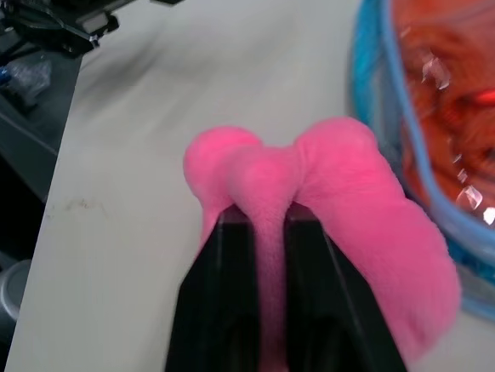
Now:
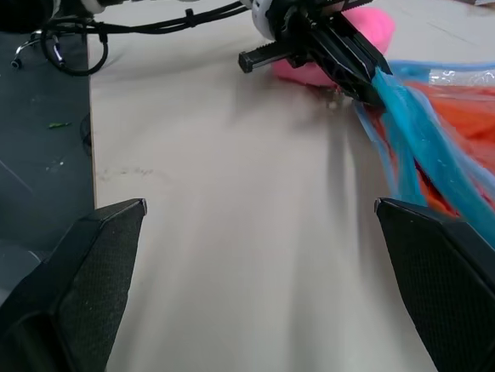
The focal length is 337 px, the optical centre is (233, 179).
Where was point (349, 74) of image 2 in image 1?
moved
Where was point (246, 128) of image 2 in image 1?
hidden
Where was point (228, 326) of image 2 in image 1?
out of view
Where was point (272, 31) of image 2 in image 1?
moved
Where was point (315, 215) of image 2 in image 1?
hidden
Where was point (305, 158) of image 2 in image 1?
hidden
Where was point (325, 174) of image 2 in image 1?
hidden
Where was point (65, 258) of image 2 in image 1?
on the gripper
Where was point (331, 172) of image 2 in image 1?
hidden
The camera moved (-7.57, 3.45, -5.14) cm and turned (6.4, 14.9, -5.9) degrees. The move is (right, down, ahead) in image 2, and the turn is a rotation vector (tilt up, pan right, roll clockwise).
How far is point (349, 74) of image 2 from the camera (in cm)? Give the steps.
In image 1: it moved, so can't triangulate
Depth ~ 21.7 cm
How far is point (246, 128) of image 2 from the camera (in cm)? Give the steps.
In image 1: hidden, so can't triangulate
Depth ~ 26.8 cm
